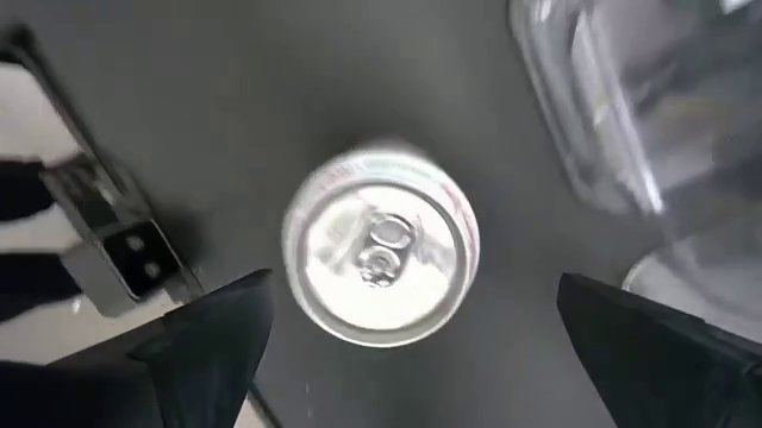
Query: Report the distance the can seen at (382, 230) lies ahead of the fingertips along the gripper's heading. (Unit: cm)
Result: 2.0 cm
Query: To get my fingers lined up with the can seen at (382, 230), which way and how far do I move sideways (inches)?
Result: left 0.4 in
